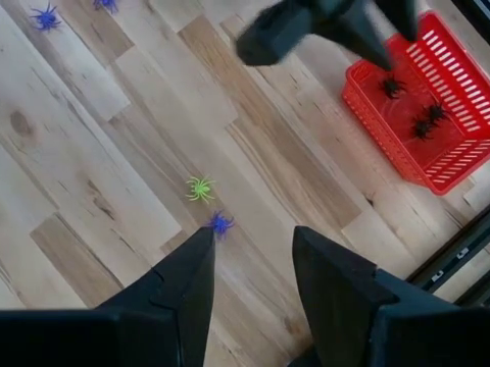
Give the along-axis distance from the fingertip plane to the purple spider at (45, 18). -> Around 316 mm forward.
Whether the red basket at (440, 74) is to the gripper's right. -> yes
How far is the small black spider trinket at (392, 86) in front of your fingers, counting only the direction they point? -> The small black spider trinket at (392, 86) is 295 mm ahead.
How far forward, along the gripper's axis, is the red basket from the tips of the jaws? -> About 282 mm.
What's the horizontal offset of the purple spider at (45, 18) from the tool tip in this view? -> For the purple spider at (45, 18): 217 mm left.
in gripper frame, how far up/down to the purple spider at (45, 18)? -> In the end effector's frame, the vertical correction needed to align with the purple spider at (45, 18) is 100 mm up.
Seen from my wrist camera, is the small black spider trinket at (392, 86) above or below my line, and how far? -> Should be 28 mm up.
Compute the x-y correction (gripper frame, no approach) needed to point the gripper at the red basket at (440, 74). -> The alignment correction needed for the red basket at (440, 74) in the gripper's frame is 221 mm right and 41 mm up.
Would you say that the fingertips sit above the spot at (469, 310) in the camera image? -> Yes.
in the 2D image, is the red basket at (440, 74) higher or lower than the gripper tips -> The red basket at (440, 74) is higher in the 2D image.
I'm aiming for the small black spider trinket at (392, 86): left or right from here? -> Pretty sure it's right.
